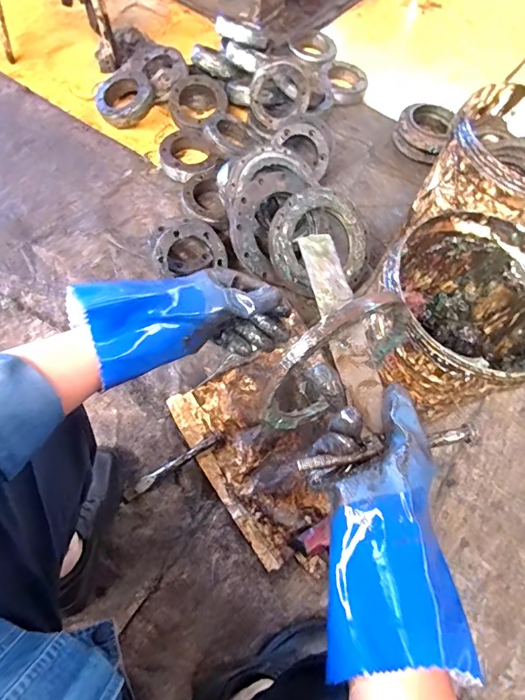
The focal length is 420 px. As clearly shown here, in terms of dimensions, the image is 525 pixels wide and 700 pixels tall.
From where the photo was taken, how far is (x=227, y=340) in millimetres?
501

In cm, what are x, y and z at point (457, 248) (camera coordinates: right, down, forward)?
(35.5, -18.4, 77.1)

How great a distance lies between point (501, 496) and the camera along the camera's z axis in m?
0.819

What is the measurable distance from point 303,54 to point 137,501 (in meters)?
1.333

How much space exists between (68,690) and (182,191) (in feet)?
3.270

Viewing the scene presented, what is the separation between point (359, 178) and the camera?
1131 millimetres

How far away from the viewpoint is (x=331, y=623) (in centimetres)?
30.0

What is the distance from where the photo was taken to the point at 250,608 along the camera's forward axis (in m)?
0.706

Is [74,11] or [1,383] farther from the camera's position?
[74,11]

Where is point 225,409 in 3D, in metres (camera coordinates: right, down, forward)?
(-0.071, 0.116, 0.823)

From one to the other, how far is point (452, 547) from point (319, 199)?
2.434ft

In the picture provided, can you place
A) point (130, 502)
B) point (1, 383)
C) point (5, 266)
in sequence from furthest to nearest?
point (5, 266), point (130, 502), point (1, 383)

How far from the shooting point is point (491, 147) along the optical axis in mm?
849

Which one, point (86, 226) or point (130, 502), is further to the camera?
point (86, 226)

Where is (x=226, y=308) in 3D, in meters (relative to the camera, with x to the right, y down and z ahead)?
(-0.036, -0.042, 0.424)

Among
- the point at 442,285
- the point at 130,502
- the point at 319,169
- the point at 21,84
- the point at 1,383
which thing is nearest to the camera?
the point at 1,383

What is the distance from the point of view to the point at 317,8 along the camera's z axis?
139.2cm

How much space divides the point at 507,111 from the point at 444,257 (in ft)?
1.258

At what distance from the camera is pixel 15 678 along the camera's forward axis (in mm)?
255

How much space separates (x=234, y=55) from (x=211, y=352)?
845 millimetres

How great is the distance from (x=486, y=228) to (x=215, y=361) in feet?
1.855

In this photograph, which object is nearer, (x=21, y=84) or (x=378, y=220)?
(x=378, y=220)

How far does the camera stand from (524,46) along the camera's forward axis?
138.6 cm
